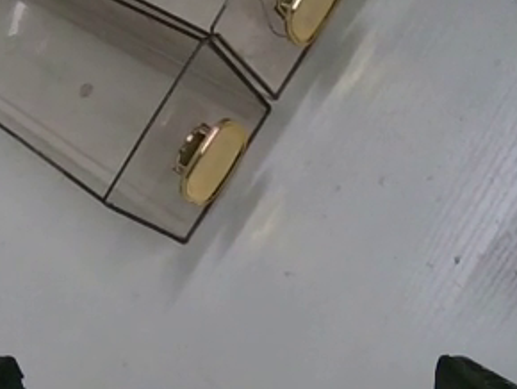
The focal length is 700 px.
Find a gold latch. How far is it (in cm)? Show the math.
Position in the image: (211, 152)
Opposite edges: (184, 196), (230, 119)
Size in pixels = sqrt((230 - 184)**2 + (196 - 119)**2) = 90 px
Physical size ~ 3.7 cm
Depth = focal length * physical size / size in pixels = 700 * 3.7 / 90 = 28.8 cm
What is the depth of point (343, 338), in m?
0.296
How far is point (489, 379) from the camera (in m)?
0.125
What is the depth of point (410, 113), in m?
0.303
